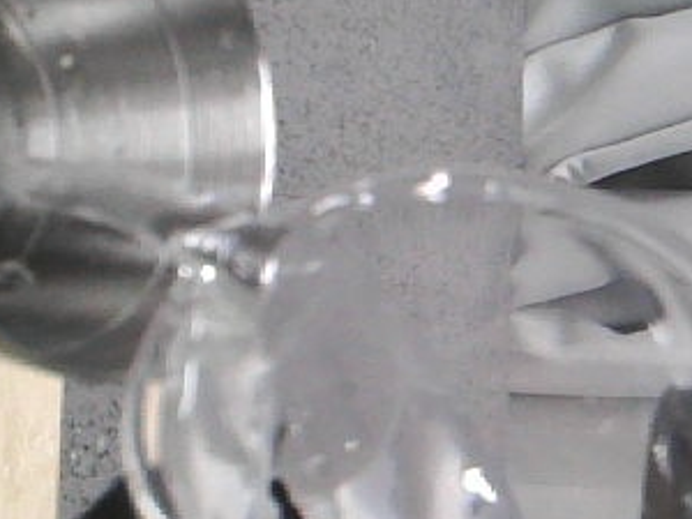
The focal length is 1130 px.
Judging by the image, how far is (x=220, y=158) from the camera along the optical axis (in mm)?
113

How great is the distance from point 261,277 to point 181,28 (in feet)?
0.086

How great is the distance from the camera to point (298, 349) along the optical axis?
0.363ft

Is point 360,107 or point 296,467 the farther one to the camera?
point 360,107

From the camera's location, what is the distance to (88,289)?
0.110m

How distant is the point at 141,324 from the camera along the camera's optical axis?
11.1 cm

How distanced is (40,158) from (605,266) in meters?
0.055

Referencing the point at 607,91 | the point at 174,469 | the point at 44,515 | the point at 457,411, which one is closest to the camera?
the point at 174,469

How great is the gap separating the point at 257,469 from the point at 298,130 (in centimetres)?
27.8

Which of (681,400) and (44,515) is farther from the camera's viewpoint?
(44,515)

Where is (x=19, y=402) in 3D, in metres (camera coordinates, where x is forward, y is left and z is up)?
(0.257, 0.070, -0.030)

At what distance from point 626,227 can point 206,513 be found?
0.043 metres

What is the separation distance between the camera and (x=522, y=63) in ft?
1.818

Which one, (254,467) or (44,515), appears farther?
(44,515)

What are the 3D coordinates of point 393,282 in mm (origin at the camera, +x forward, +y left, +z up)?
(109, -5, -2)

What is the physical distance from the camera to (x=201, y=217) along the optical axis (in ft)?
0.372

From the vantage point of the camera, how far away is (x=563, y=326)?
11.2 cm

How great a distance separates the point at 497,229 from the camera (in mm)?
102

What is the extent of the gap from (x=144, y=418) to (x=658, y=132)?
442mm

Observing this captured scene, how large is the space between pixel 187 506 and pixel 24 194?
35mm

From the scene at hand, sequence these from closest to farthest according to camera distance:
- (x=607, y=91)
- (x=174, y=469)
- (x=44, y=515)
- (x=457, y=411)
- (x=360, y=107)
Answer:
1. (x=174, y=469)
2. (x=457, y=411)
3. (x=44, y=515)
4. (x=360, y=107)
5. (x=607, y=91)

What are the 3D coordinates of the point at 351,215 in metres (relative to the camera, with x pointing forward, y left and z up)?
(0.104, -0.001, 0.004)

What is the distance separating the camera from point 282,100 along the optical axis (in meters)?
0.373
